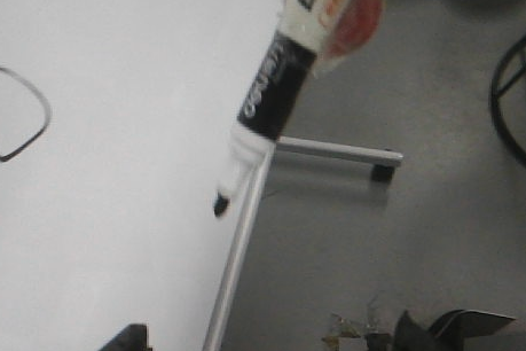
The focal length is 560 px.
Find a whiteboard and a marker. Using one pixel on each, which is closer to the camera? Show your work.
Whiteboard: at (79, 239), depth ≈ 36.3 cm
Marker: at (314, 9), depth ≈ 15.2 cm
Compare the depths: 15.2 < 36.3
Answer: marker
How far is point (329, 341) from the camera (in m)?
1.130
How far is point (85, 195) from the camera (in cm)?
36.9
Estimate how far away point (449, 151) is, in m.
1.275
